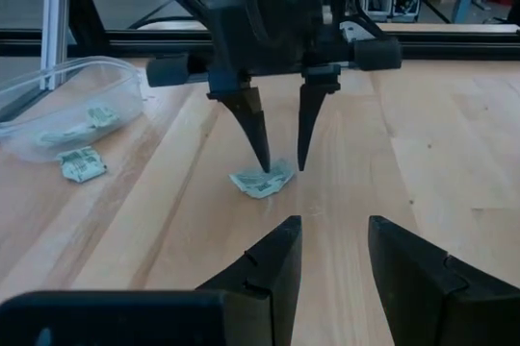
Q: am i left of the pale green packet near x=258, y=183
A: No
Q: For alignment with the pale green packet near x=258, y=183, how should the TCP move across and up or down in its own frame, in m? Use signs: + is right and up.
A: (-0.051, -0.046)
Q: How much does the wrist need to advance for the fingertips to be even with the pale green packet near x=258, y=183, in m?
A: 0.153
